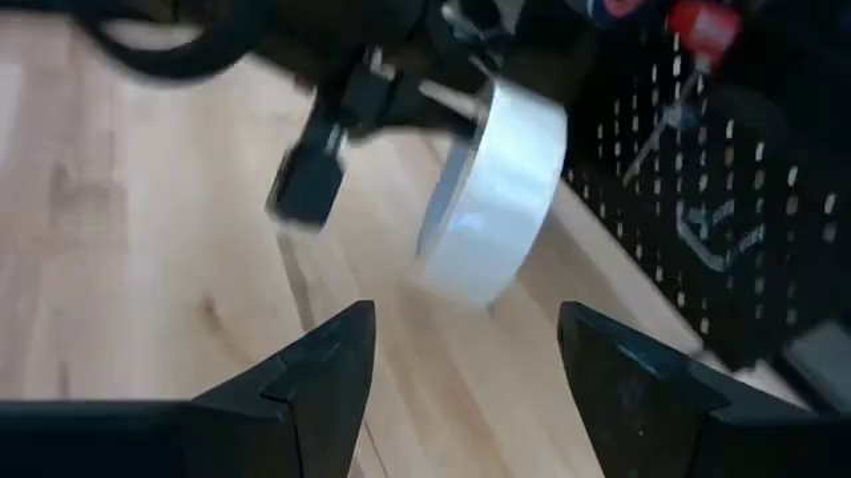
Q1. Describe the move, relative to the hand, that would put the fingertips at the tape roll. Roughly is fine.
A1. 18 millimetres to the right, 12 millimetres up, 78 millimetres forward

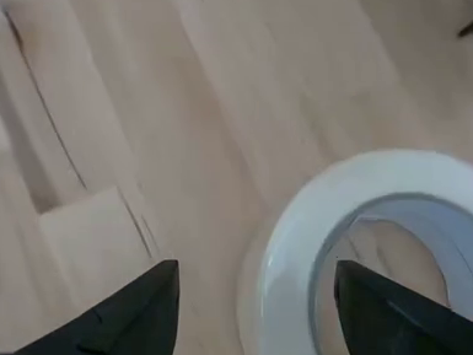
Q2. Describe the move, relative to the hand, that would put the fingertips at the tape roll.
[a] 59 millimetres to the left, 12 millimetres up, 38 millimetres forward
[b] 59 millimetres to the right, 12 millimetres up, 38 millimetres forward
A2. [b]

